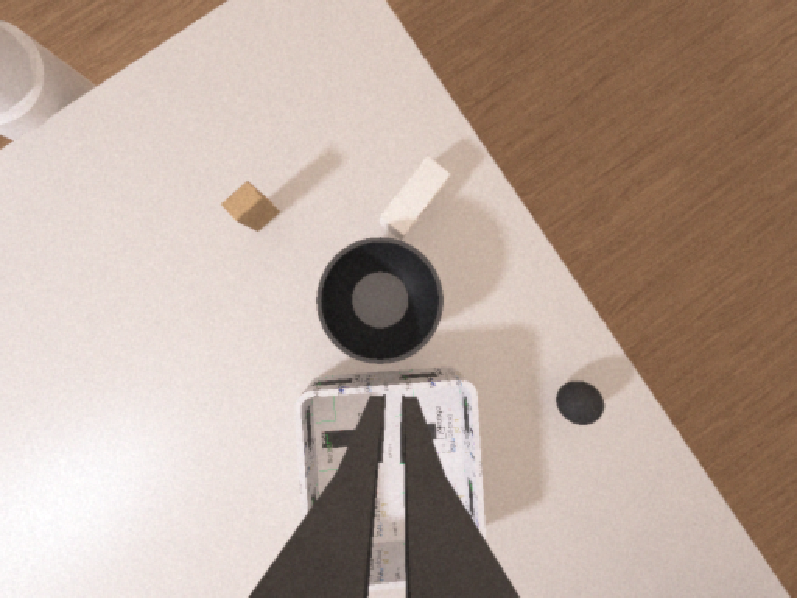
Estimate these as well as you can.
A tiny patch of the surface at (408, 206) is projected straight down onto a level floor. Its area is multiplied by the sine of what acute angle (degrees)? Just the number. 90
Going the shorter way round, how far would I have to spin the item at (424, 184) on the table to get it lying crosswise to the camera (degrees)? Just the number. 52
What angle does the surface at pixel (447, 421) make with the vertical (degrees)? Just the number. 90
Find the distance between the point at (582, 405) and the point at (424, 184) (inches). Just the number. 9
